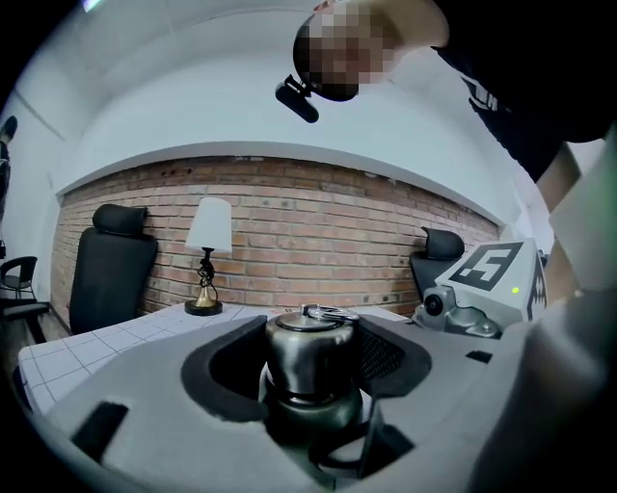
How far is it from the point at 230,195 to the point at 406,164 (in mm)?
899

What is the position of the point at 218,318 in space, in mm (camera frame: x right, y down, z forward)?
(-276, 225, 370)

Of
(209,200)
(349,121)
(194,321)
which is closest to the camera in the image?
(194,321)

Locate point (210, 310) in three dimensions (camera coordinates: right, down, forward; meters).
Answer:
(-0.311, 0.209, 0.382)

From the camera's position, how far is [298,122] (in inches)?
22.33

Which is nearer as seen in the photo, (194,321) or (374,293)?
(194,321)

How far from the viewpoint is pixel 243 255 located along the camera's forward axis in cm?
57.2

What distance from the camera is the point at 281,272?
585mm

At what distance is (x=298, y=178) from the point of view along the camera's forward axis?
671 millimetres

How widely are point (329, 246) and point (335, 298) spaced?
9.09 inches

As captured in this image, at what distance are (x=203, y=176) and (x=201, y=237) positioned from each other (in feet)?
1.445

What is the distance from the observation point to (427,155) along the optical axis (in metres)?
0.677

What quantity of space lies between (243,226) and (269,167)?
0.329 m

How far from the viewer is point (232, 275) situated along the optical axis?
551 mm

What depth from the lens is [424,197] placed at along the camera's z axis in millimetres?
794

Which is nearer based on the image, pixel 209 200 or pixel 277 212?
pixel 209 200

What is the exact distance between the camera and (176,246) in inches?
20.75

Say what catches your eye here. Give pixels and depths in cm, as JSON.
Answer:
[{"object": "lid", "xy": [307, 354], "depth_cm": 7.7}, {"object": "brick wall", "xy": [317, 226], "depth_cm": 64.3}]
